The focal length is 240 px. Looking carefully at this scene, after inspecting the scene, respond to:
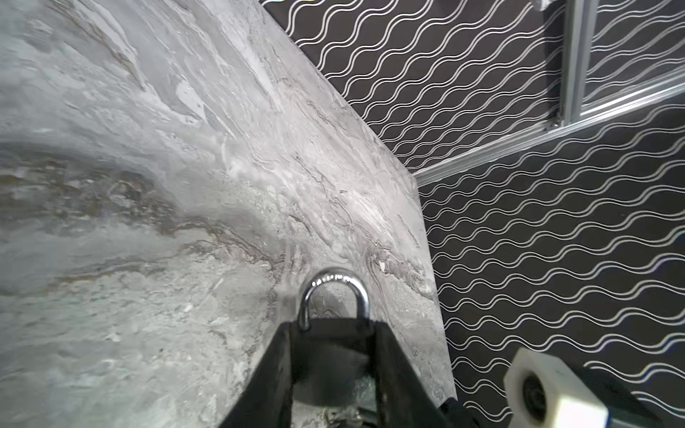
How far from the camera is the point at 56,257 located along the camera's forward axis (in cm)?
13.0

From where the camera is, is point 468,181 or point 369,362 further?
point 468,181

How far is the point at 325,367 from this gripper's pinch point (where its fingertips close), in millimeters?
11

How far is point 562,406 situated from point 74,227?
263 mm

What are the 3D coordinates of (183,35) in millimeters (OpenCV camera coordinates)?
(-149, -149, 233)

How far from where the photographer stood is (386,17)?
0.418 m

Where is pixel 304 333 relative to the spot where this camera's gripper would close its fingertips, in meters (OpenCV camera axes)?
(-0.011, -0.006, -0.009)

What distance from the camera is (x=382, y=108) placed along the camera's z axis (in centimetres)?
58.2

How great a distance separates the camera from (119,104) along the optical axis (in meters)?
0.173

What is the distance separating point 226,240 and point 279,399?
0.162 meters

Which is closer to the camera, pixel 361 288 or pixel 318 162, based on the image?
pixel 361 288

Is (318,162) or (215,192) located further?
(318,162)

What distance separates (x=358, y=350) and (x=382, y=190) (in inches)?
17.99

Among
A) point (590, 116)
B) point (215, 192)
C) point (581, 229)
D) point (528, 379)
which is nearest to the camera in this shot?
point (528, 379)

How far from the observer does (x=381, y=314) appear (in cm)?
37.9

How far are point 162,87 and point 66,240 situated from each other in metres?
0.129

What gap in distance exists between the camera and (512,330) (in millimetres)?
548

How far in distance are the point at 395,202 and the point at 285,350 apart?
516mm

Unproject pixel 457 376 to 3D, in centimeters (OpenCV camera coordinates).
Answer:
(29.6, 40.2, 58.4)

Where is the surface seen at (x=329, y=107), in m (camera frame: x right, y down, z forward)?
(-0.013, -0.156, 0.432)

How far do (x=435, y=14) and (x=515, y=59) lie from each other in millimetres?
211

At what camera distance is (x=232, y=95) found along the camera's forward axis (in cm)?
26.0

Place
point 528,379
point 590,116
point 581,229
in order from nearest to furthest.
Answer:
point 528,379 → point 581,229 → point 590,116

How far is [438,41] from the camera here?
45.6 cm

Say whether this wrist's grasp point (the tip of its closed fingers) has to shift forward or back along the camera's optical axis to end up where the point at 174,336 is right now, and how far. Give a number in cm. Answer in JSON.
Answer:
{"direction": "forward", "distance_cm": 6.8}

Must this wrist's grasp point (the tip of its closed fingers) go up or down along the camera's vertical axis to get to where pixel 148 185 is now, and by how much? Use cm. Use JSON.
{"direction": "up", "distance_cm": 6.1}

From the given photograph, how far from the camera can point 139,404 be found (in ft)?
0.459
